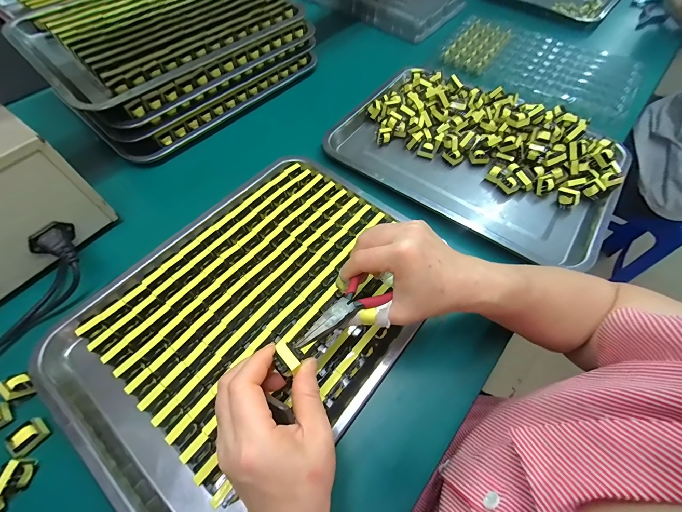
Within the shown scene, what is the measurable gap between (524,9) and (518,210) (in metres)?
0.585

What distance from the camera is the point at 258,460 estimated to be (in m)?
0.169

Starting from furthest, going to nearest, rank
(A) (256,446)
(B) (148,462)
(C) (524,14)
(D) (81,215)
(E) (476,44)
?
(C) (524,14) > (E) (476,44) > (D) (81,215) > (B) (148,462) > (A) (256,446)

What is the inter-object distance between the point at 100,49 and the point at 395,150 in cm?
44.9

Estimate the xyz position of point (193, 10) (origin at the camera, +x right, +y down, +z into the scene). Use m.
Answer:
(-0.243, -0.405, 0.500)

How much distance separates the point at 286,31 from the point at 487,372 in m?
0.590

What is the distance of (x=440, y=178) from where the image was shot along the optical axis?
45.2 centimetres

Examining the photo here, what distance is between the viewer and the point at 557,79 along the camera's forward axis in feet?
1.775

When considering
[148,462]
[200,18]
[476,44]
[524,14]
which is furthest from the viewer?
[524,14]

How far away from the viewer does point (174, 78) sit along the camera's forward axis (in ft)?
1.422

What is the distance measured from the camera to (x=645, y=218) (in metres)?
0.825

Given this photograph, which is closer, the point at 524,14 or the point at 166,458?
the point at 166,458

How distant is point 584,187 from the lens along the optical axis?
1.360ft

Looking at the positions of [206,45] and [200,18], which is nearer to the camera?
[206,45]

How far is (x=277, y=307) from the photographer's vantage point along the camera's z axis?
0.326 meters

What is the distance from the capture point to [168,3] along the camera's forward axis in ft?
1.643

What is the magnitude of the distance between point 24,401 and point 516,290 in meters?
0.469

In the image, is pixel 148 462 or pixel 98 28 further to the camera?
pixel 98 28

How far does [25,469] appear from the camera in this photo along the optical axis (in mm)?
258

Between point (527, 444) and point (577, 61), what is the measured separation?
0.694 metres

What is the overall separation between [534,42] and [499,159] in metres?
0.354

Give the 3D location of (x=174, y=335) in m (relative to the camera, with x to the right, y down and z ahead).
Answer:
(-0.172, 0.082, 0.313)

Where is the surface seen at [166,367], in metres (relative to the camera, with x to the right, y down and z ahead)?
(-0.170, 0.109, 0.295)
